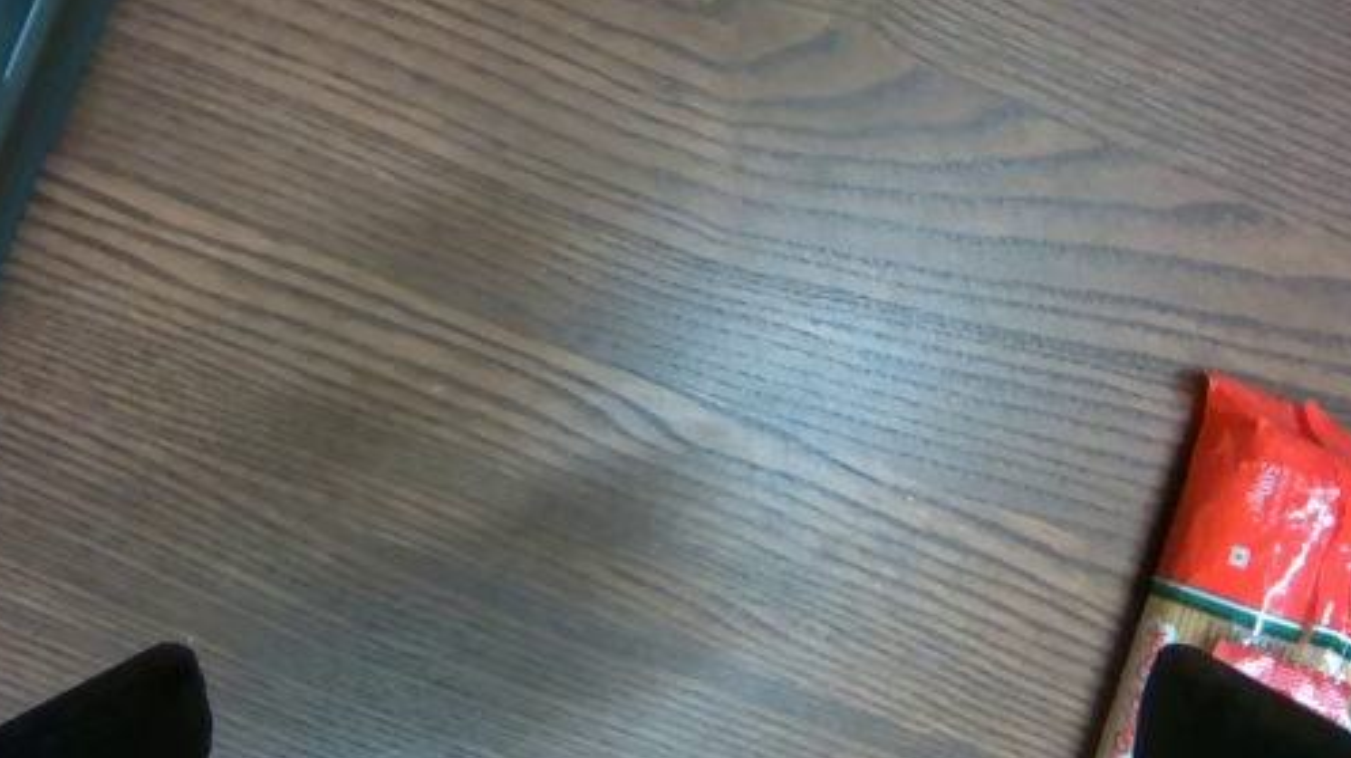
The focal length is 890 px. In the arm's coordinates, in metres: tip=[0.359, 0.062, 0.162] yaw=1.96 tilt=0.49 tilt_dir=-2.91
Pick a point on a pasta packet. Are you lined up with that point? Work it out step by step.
Pasta packet: pixel (1308, 582)
Spot straight below the gripper: (606, 510)
Gap right in the picture ≈ 0.198 m
Gap up in the picture ≈ -0.018 m
Picture right, in the arm's axes = (cos(yaw), sin(yaw)) = (cos(1.96), sin(1.96)) = (-0.379, 0.925)
Picture up, in the arm's axes = (-sin(yaw), cos(yaw)) = (-0.925, -0.379)
Move = gap right × picture right + gap up × picture up = 0.198 × (-0.379, 0.925) + (-0.018) × (-0.925, -0.379) = (-0.058, 0.190) m
Goal = tip + move = (0.359, 0.062) + (-0.058, 0.190) = (0.301, 0.252) m
Distance to move = √((-0.058)² + 0.190²) = 0.199 m
Lined up (within 0.02 m)? 0.199 ≥ 0.02, so no
